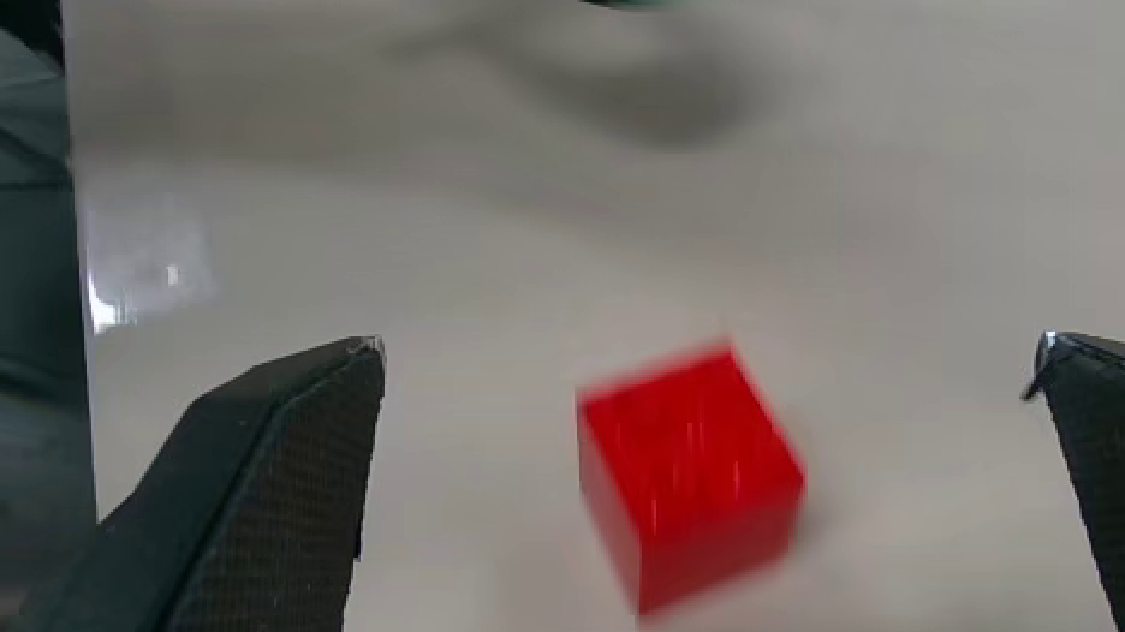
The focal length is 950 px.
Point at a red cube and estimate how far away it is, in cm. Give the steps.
Pixel: (686, 472)
Opposite edges: (642, 371), (734, 577)
Size in the image = √((734 − 642)² + (577 − 371)²) = 226 px
Actual size ≈ 4.2 cm
Distance from the camera = focal length × actual size / size in the image = 950 × 4.2 / 226 = 17.7 cm
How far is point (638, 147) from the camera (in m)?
0.26
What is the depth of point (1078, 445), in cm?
9.3
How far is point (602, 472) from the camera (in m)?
0.17
